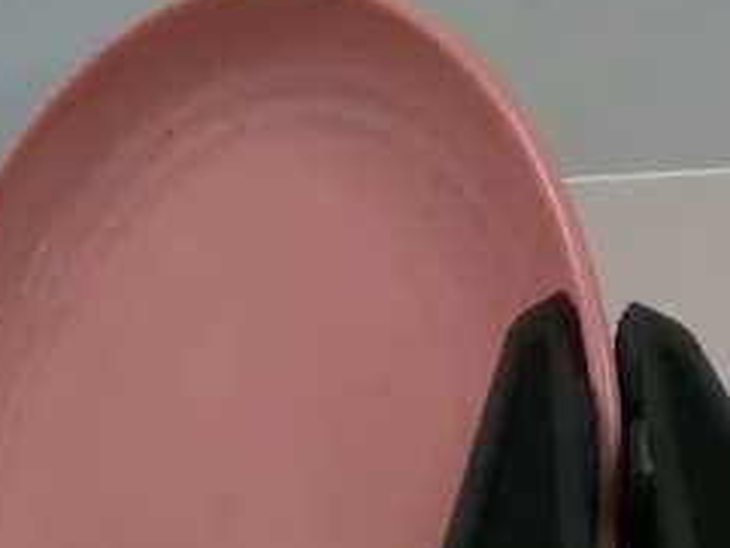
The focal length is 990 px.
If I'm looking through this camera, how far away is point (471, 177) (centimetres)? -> approx. 14.0 centimetres
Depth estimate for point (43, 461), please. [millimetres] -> approx. 192 millimetres
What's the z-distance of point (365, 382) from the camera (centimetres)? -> approx. 15.3 centimetres
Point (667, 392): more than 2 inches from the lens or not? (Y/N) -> Y
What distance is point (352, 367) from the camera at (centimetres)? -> approx. 15.5 centimetres
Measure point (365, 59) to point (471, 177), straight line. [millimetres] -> approx. 27 millimetres
